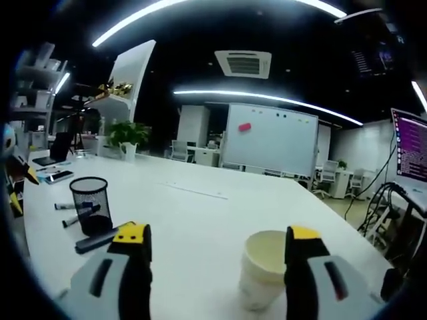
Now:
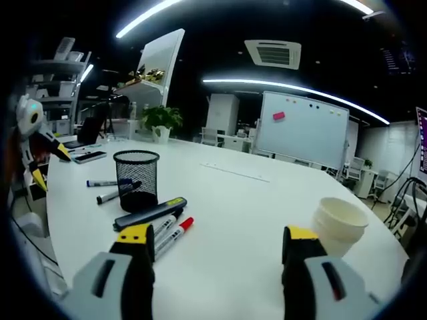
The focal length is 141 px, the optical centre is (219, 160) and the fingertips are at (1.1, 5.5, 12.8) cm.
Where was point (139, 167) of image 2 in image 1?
[90, 195]
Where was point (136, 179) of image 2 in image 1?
[95, 203]
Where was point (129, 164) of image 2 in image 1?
[81, 193]
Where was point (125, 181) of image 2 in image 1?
[86, 204]
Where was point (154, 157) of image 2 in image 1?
[104, 184]
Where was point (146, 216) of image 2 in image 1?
[100, 240]
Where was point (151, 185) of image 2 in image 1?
[105, 210]
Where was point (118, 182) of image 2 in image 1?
[77, 207]
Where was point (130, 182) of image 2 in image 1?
[90, 205]
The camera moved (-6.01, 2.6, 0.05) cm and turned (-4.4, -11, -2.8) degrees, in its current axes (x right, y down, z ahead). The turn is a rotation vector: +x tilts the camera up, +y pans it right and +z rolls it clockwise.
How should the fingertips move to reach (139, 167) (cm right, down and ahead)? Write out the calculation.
Same point in image 1: (90, 195)
Lens distortion: too large to triangulate
Depth by eye: about 19.1 cm
Right of the camera: about -12.4 cm
Down from the camera: about 1.1 cm
Offset = (right, down, depth) - fingertips = (-12.4, 1.1, 19.1) - (1.1, 5.5, 12.8) = (-13.5, -4.4, 6.3) cm
Between the fingers? no
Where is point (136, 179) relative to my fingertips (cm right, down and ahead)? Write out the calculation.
Same point in image 1: (95, 203)
Lens distortion: too large to triangulate
Depth by eye: about 19.4 cm
Right of the camera: about -13.2 cm
Down from the camera: about 3.1 cm
Offset = (right, down, depth) - fingertips = (-13.2, 3.1, 19.4) - (1.1, 5.5, 12.8) = (-14.3, -2.4, 6.6) cm
Between the fingers? no
